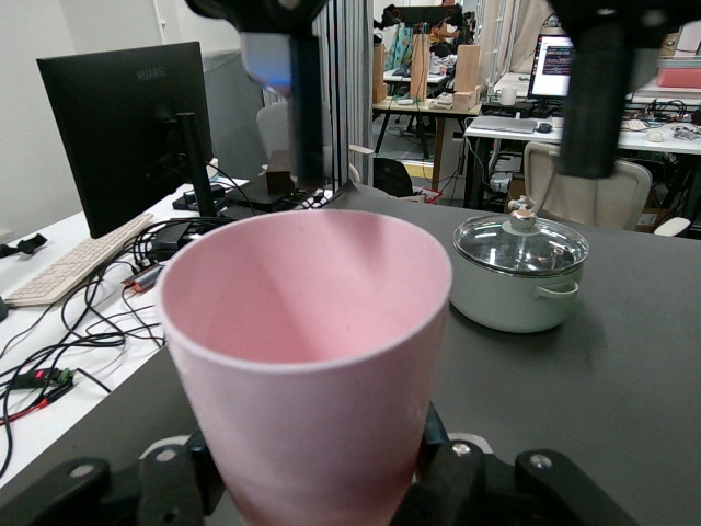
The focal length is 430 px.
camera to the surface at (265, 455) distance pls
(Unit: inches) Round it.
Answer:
4
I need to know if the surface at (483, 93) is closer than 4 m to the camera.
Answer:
Yes
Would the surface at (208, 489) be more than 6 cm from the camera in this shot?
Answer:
Yes
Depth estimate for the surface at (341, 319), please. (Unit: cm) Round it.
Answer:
15
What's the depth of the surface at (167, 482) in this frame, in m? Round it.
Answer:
0.10
